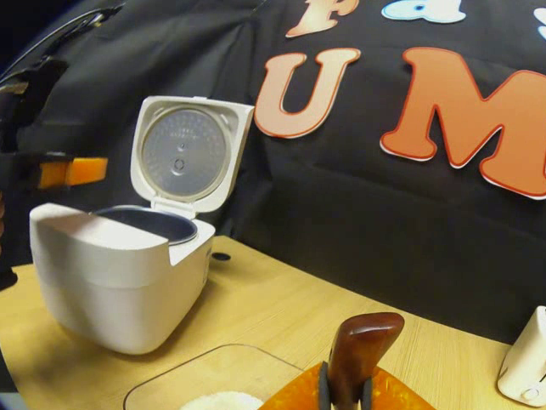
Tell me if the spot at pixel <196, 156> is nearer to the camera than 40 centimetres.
No.
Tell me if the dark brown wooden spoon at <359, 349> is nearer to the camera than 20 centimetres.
Yes.
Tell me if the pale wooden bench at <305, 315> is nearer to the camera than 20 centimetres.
No.
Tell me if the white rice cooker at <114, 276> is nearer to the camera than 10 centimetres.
No.
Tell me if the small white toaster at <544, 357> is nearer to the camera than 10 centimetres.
No.
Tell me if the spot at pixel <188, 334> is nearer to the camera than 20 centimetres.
No.
